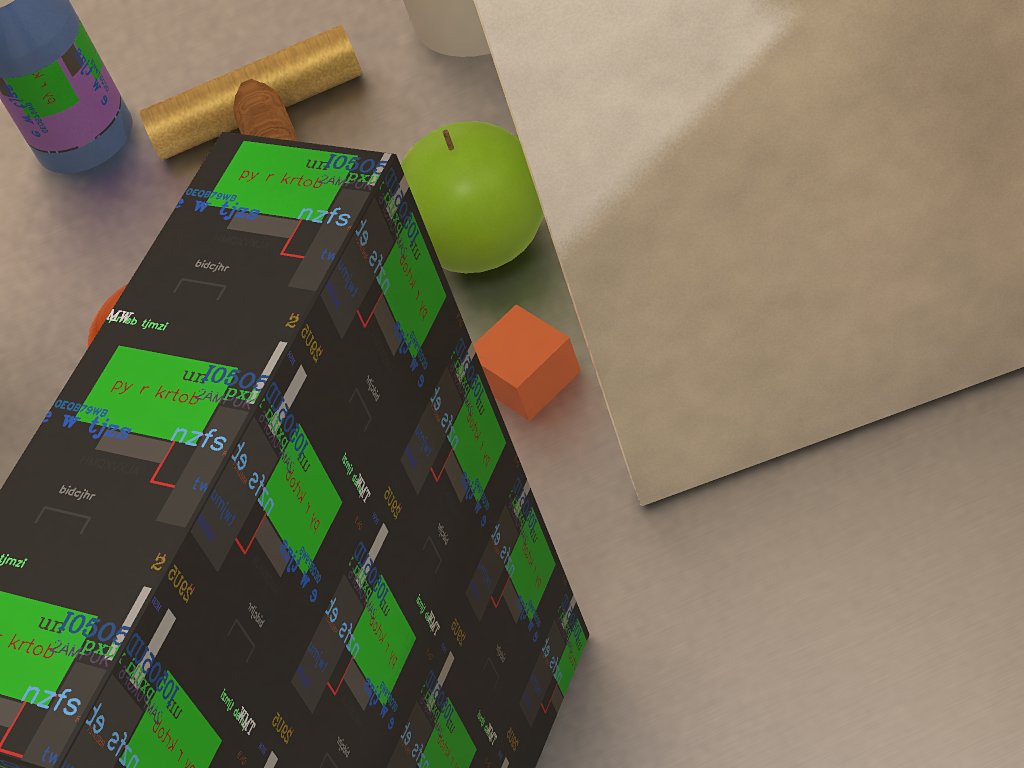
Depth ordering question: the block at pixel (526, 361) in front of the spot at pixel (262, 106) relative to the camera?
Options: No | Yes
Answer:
Yes
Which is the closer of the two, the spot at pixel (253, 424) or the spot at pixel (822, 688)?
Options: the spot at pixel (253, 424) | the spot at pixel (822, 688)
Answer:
the spot at pixel (253, 424)
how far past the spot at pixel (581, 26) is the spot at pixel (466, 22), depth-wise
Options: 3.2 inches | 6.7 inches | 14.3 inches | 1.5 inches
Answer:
14.3 inches
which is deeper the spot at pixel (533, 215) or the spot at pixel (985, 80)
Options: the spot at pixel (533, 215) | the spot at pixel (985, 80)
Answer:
the spot at pixel (533, 215)
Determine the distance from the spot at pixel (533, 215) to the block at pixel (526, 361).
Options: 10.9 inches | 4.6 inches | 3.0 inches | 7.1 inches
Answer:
3.0 inches
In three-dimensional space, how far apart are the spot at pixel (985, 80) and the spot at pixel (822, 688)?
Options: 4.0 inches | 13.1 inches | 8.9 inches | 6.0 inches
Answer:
8.9 inches
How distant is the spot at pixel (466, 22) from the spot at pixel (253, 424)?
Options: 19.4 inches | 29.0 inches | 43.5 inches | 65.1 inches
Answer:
19.4 inches
